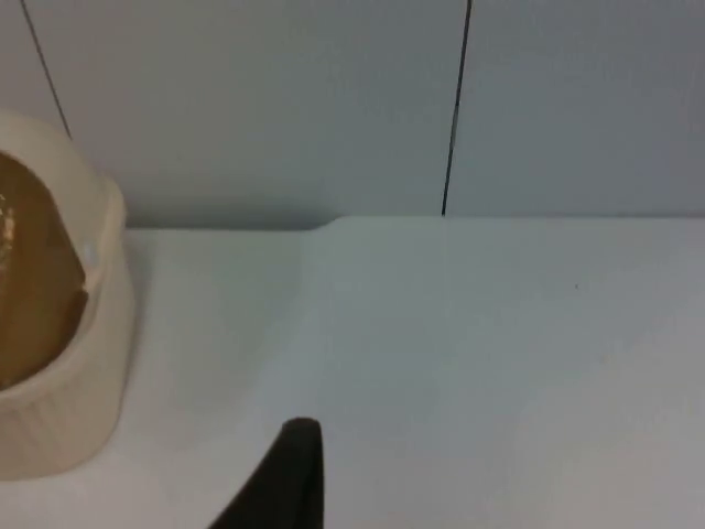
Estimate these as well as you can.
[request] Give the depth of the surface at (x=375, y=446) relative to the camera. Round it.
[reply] Close to 0.55 metres.
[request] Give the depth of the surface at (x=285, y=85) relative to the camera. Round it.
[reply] 0.64 metres.
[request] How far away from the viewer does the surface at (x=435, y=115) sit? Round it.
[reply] 0.67 metres from the camera.
